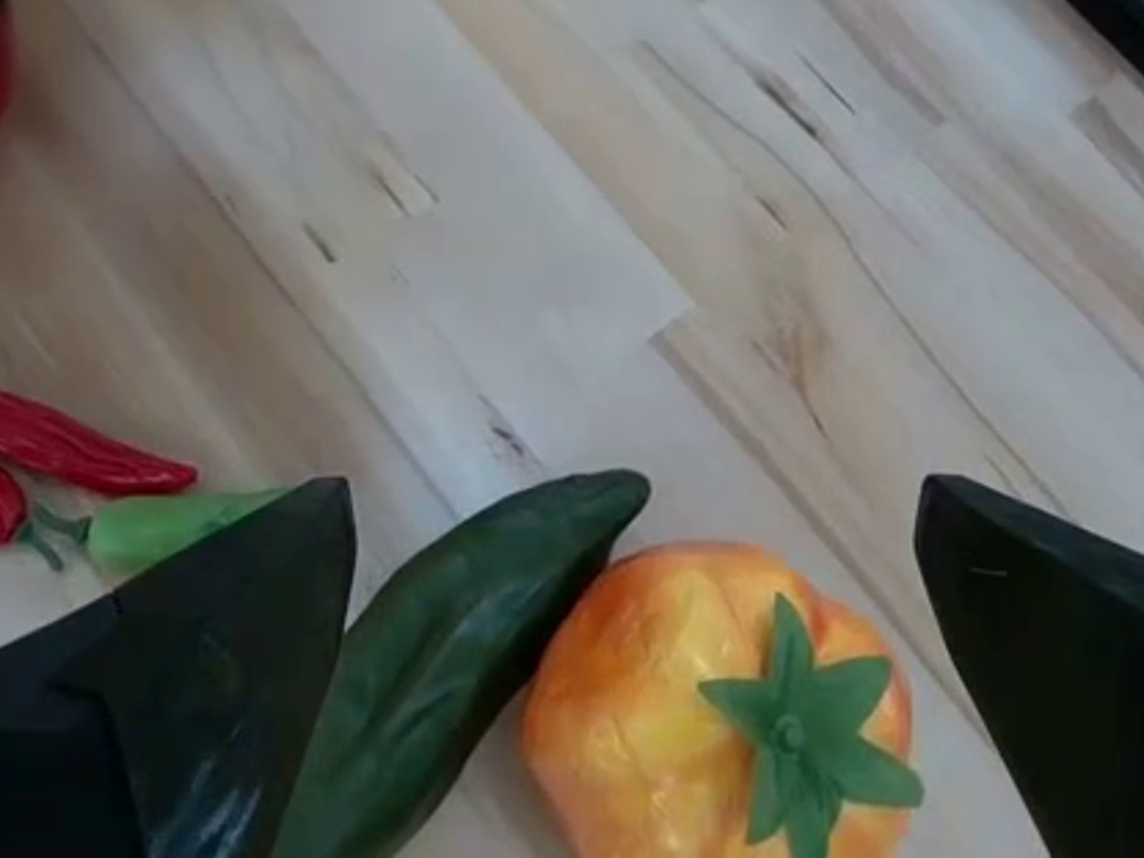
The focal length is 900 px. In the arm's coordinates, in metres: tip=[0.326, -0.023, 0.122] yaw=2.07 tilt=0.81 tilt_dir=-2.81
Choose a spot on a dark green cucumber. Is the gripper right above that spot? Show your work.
Dark green cucumber: at (461, 638)
Spot straight below the gripper: (530, 639)
Offset right in the image ≈ -0.016 m
Offset up in the image ≈ 0.000 m
Image right, in the arm's axes = (cos(yaw), sin(yaw)) = (cos(2.07), sin(2.07)) = (-0.479, 0.878)
Image up, in the arm's axes = (-sin(yaw), cos(yaw)) = (-0.878, -0.479)
Move = offset right × image right + offset up × image up = -0.016 × (-0.479, 0.878) + 0.000 × (-0.878, -0.479) = (0.008, -0.014) m
New position = tip + move = (0.326, -0.023) + (0.008, -0.014) = (0.334, -0.037) m
Length of the move = √(0.008² + (-0.014)²) = 0.016 m
Lined up (within 0.02 m)? 0.016 < 0.02, so yes
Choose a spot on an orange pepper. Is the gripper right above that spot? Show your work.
Orange pepper: at (723, 691)
Spot straight below the gripper: (530, 639)
Offset right in the image ≈ 0.031 m
Offset up in the image ≈ -0.015 m
Image right, in the arm's axes = (cos(yaw), sin(yaw)) = (cos(2.07), sin(2.07)) = (-0.479, 0.878)
Image up, in the arm's axes = (-sin(yaw), cos(yaw)) = (-0.878, -0.479)
Move = offset right × image right + offset up × image up = 0.031 × (-0.479, 0.878) + (-0.015) × (-0.878, -0.479) = (-0.002, 0.034) m
New position = tip + move = (0.326, -0.023) + (-0.002, 0.034) = (0.324, 0.011) m
Length of the move = √((-0.002)² + 0.034²) = 0.034 m
Lined up (within 0.02 m)? 0.034 ≥ 0.02, so no
